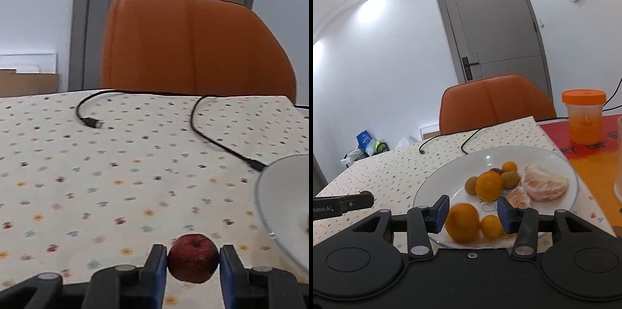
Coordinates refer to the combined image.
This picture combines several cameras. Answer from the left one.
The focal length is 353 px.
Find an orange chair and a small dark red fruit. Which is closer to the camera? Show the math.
Orange chair: pixel (194, 43), depth ≈ 71.0 cm
Small dark red fruit: pixel (193, 259), depth ≈ 14.4 cm
Comparison: 14.4 < 71.0
Closer to the camera: small dark red fruit
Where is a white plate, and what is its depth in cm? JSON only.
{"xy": [277, 185], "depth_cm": 29.6}
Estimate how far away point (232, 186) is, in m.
0.341
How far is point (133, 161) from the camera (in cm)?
35.7
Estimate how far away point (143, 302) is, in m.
0.097
